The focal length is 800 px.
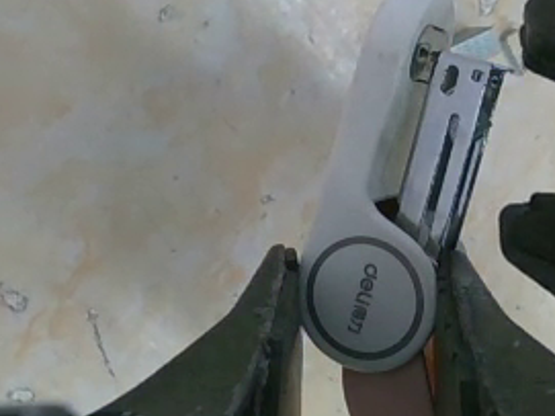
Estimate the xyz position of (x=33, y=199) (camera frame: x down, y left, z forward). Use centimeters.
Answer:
(-0.2, 5.8, 20.1)

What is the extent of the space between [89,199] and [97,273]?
19mm

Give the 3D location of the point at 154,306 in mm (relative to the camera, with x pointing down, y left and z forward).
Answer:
(25, 31, 215)

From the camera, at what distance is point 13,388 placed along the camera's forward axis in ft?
0.68

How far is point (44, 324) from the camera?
207 millimetres

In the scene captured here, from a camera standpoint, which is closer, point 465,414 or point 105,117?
point 465,414

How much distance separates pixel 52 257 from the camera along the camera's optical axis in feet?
0.67

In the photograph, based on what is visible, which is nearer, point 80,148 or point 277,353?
point 277,353

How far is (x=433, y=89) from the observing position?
0.433 feet

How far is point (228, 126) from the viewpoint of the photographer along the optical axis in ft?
0.70

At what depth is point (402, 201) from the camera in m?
0.14

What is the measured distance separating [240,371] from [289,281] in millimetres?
38

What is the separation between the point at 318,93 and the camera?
0.22 meters

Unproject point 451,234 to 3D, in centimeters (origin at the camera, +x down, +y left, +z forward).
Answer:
(0.5, -3.0, 13.6)

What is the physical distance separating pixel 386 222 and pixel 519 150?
12.8 cm

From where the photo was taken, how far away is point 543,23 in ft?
0.33

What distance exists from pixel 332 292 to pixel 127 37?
0.10 m

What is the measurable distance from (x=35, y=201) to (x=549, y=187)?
154 millimetres

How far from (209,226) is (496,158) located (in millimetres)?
92

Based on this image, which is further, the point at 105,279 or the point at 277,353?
the point at 105,279

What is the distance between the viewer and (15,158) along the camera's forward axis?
0.20 meters
